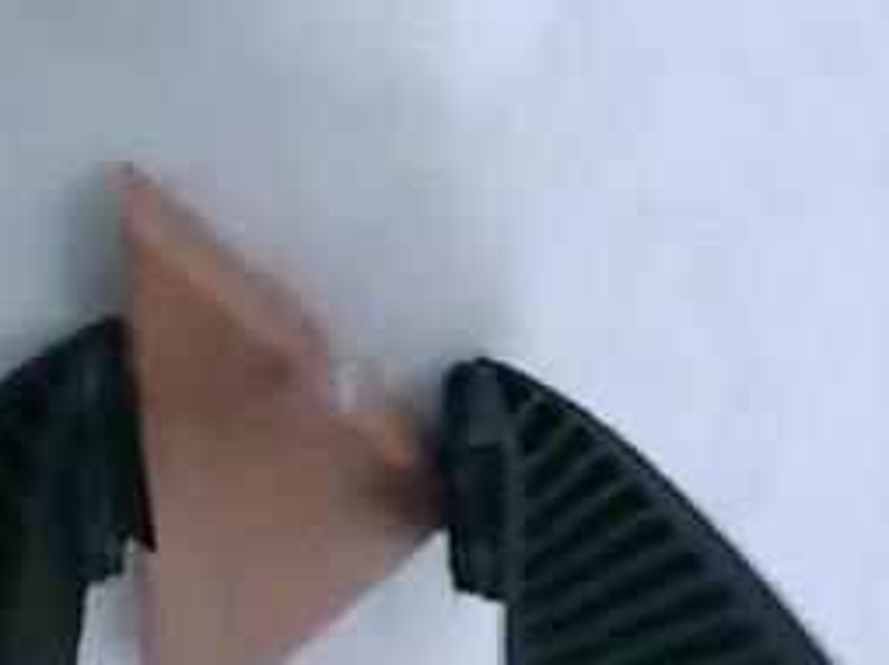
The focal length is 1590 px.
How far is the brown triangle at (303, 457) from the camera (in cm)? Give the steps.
Physical size ≈ 2.2 cm
Opposite edges: (144, 465), (424, 451)
Apparent size = √((424 − 144)² + (465 − 451)²) = 280 px
Distance from the camera = focal length × physical size ÷ apparent size = 1590 × 2.2 ÷ 280 = 12.5 cm
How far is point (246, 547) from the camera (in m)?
0.128
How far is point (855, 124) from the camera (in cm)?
12.1
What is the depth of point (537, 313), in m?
0.124
